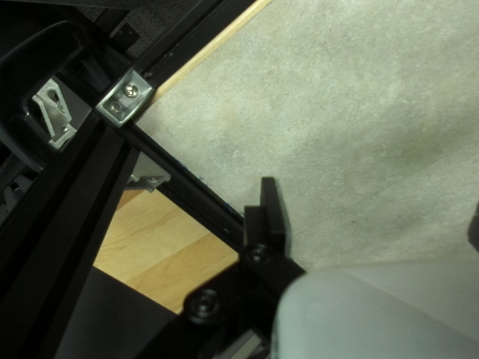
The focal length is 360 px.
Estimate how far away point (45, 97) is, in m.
0.211
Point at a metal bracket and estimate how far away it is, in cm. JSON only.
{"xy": [129, 94], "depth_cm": 23.0}
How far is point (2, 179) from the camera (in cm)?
56.4
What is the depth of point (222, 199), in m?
0.292
